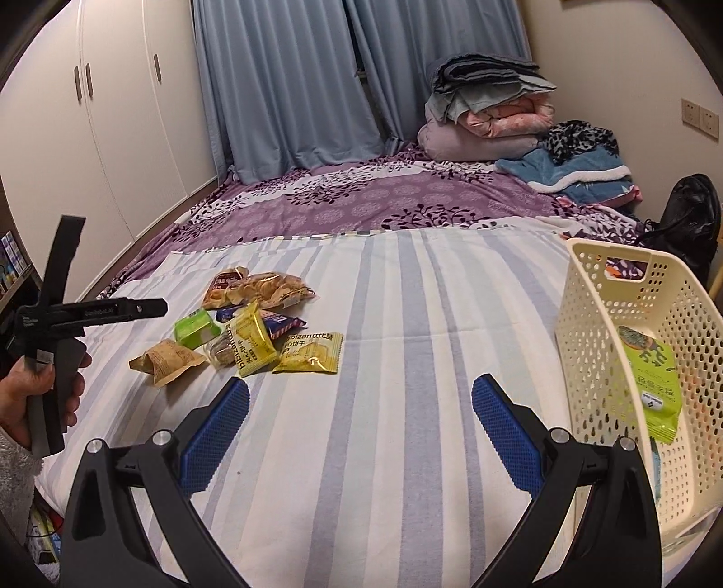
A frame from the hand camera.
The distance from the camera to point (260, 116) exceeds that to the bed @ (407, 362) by 906 mm.
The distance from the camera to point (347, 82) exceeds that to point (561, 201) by 354 mm.
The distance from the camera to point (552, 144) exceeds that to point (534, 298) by 464 mm.
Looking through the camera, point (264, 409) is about 248 mm away.
